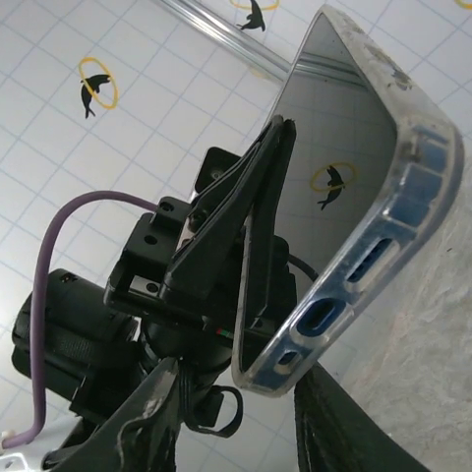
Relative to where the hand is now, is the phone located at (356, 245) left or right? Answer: Right for the phone located at (356, 245).
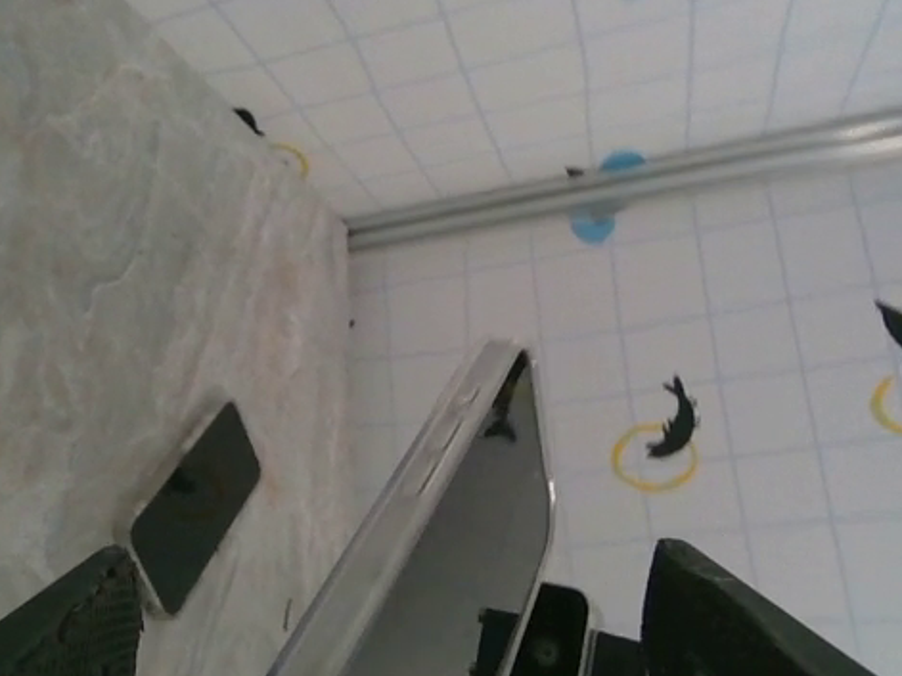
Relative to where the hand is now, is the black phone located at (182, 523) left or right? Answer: Left for the black phone located at (182, 523).
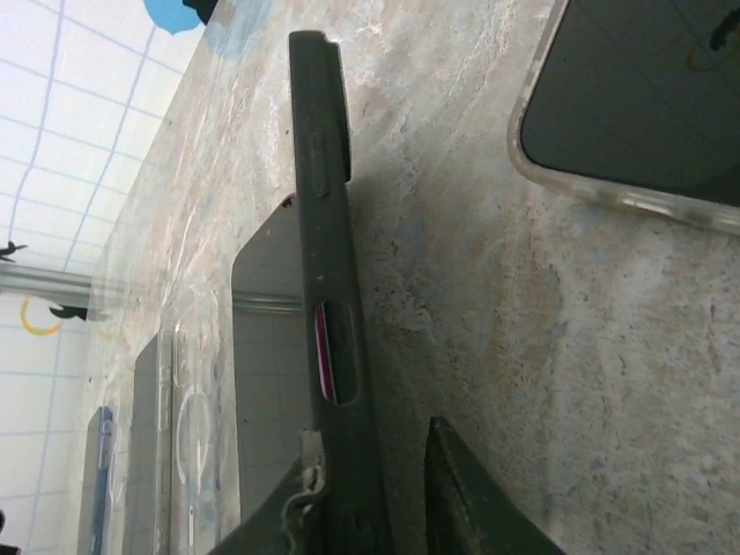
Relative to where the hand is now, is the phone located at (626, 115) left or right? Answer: Right for the phone located at (626, 115).
